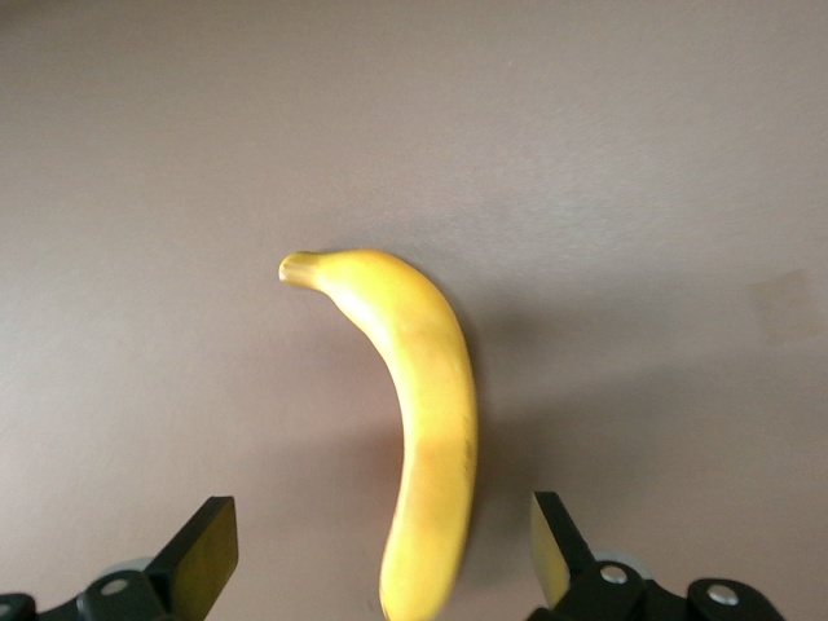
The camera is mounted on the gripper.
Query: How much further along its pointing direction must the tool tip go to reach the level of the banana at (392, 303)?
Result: 6 centimeters.
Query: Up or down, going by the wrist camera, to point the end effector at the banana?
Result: Up.
